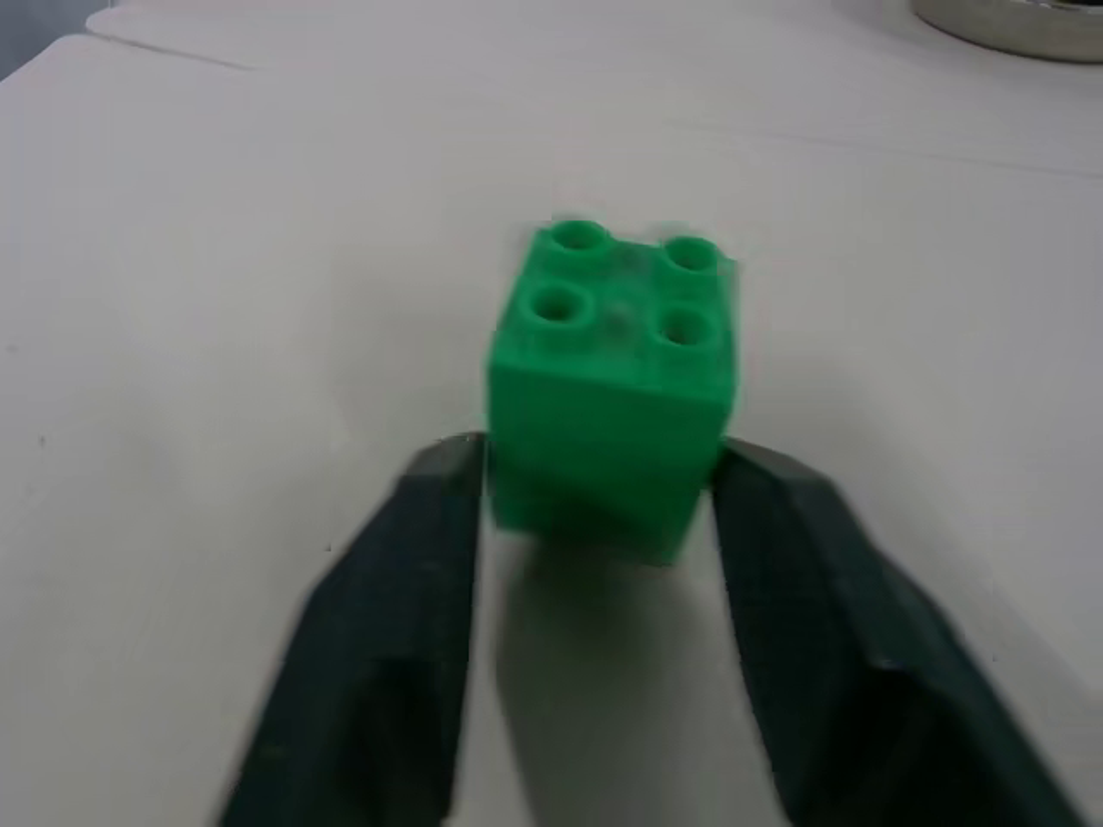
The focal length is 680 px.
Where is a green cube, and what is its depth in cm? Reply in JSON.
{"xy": [614, 340], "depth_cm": 9.1}
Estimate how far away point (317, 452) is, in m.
0.118
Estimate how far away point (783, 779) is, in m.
0.071
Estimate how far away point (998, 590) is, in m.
0.102
